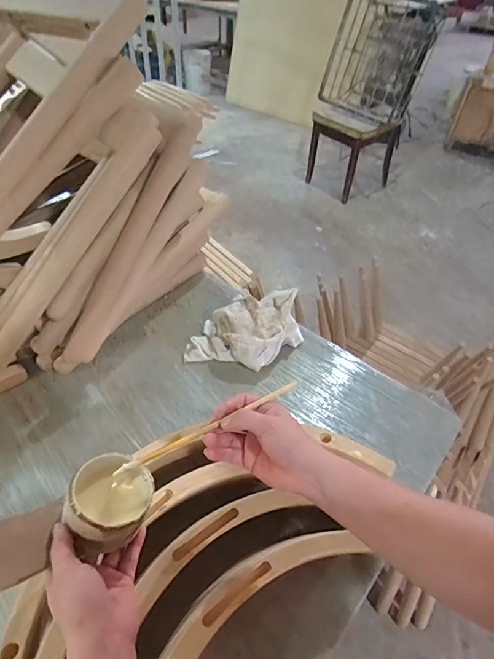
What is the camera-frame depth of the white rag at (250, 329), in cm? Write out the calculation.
Opposite edges: (184, 351), (302, 340)
Actual span parallel to the image plane: about 22.7 cm
Apparent span = sqrt((302 - 184)^2 + (351 - 340)^2) = 119 px
Focal length: about 420 px
Distance = focal length * actual span / apparent span = 420 * 22.7 / 119 = 80.1 cm
